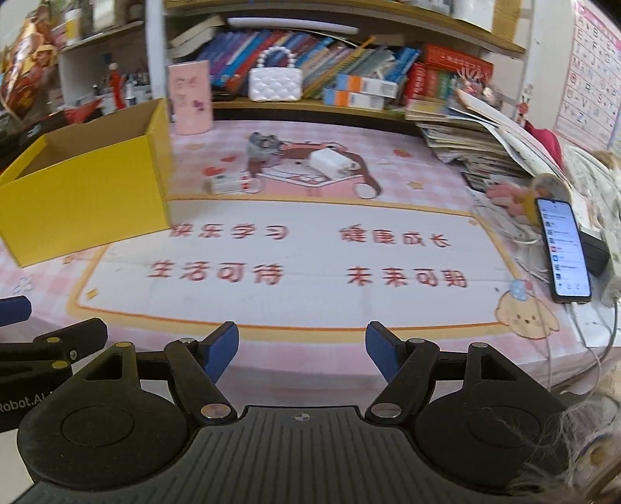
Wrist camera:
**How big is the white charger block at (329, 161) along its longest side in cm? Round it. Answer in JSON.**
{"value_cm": 7}

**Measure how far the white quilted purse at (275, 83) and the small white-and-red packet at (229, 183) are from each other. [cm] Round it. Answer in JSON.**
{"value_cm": 38}

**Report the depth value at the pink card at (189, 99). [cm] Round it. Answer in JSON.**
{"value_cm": 50}

